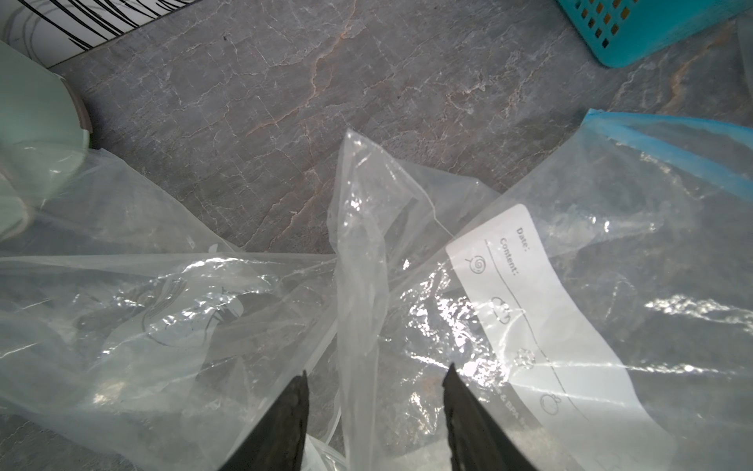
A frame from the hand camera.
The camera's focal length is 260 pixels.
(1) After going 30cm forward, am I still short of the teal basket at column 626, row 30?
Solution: no
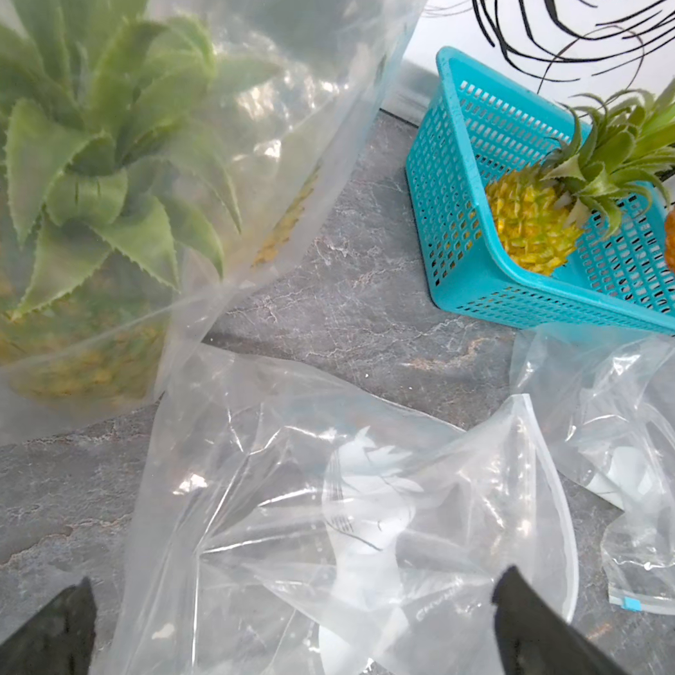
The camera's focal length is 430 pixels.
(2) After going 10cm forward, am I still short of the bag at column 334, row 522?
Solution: yes
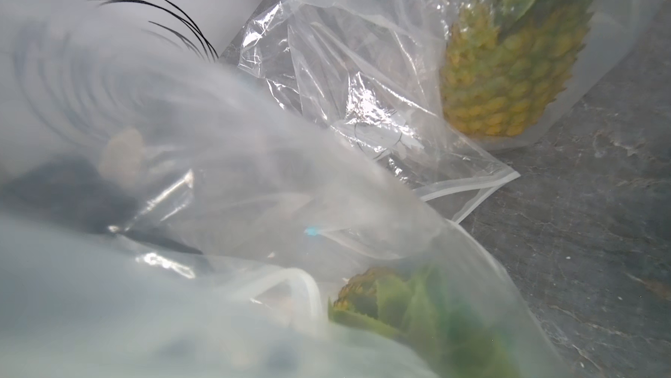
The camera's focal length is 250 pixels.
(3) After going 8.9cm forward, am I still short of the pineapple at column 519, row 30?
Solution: yes
